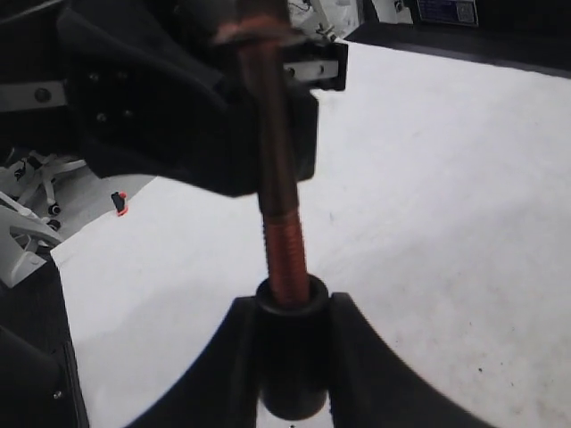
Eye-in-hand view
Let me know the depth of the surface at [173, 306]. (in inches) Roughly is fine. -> Maybe 19 in.
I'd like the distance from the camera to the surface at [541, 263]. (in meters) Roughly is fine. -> Roughly 0.35 m.
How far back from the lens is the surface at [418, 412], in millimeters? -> That's 69 mm.
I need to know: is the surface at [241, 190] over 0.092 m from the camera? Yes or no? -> yes
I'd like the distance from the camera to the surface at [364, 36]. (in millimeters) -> Its depth is about 801 mm.
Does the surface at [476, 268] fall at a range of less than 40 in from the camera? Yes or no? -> yes
